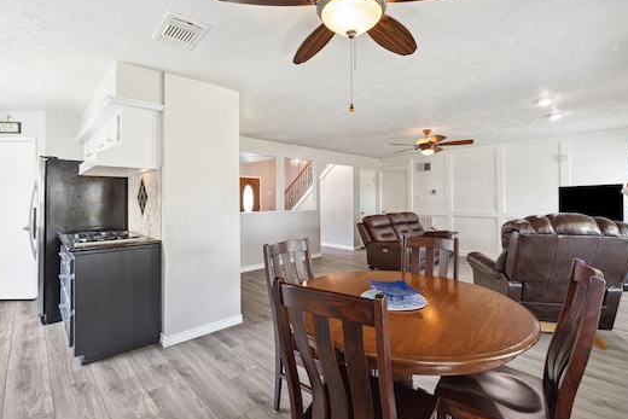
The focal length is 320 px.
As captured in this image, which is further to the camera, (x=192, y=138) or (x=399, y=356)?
(x=192, y=138)

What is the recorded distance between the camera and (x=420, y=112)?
4.36 m

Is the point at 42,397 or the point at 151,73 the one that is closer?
the point at 42,397

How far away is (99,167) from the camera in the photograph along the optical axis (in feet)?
10.3

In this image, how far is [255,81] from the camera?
3.12 metres

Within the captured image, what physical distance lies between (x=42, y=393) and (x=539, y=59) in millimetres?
4576

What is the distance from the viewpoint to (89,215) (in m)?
3.57

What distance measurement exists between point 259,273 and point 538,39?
513 centimetres

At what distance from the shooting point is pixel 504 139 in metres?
6.26

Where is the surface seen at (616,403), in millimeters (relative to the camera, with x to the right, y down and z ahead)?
(1913, 1221, 2067)

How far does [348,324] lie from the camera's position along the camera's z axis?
0.93m

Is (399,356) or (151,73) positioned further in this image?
(151,73)

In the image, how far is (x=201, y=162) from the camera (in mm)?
3103

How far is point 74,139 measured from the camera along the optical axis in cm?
426

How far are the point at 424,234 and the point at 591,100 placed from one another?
3.31m

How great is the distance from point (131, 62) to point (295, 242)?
81.8 inches

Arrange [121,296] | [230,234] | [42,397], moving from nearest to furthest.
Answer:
[42,397]
[121,296]
[230,234]

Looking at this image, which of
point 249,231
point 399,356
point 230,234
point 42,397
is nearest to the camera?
point 399,356

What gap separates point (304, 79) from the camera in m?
3.10

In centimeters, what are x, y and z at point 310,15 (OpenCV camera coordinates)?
(-2, -127, 199)

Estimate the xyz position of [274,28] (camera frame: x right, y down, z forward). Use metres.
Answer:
(-0.27, -1.26, 2.13)

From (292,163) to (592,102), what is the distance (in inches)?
276

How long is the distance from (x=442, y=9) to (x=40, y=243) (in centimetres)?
423
